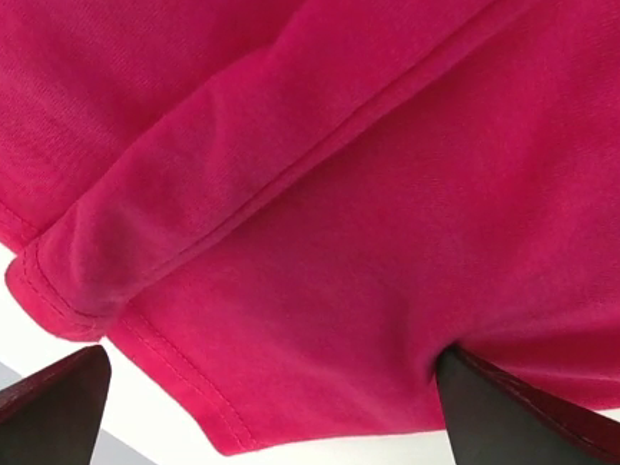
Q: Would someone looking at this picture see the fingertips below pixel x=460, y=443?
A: no
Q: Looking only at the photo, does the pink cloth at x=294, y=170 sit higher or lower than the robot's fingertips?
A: higher
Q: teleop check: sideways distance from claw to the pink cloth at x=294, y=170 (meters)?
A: 0.005 metres right
